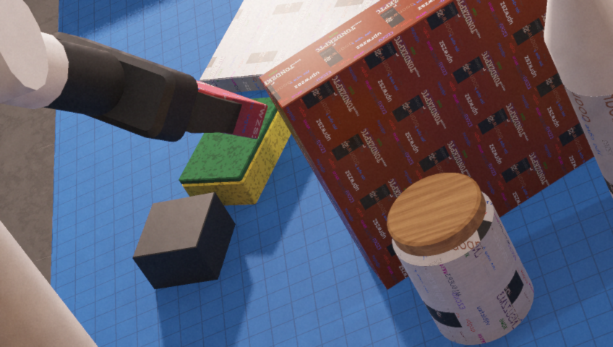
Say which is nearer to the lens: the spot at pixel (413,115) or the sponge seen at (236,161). The spot at pixel (413,115), by the look of it.
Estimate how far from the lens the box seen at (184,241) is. Around 1.40 m.
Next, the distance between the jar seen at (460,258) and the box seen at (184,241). About 0.32 m, straight-line.
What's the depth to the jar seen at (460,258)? About 1.16 m from the camera.
